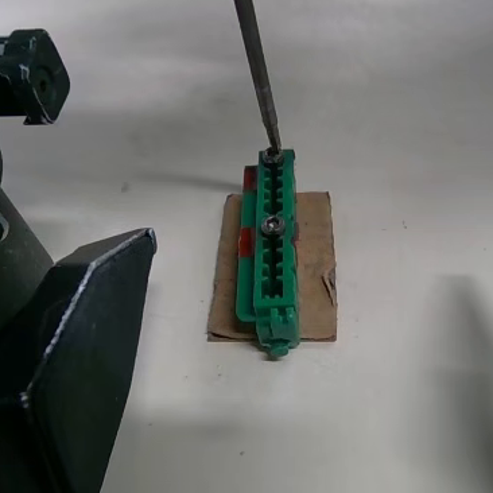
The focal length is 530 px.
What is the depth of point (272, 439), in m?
0.10
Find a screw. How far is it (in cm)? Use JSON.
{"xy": [274, 224], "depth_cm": 11.1}
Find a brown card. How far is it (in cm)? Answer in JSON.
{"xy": [315, 251], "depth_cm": 12.0}
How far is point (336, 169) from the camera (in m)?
0.14
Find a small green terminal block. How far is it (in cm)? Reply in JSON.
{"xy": [268, 305], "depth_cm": 9.8}
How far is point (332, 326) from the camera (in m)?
0.11
